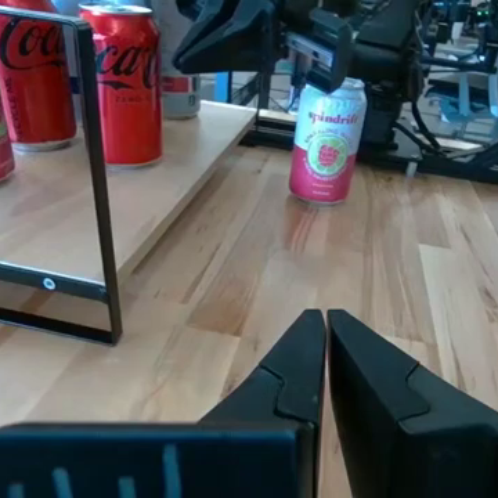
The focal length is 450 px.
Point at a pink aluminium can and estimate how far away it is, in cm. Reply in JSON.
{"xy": [331, 111], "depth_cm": 41.9}
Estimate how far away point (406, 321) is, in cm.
32.7
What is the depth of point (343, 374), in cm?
8.6
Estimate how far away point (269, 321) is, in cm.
30.9
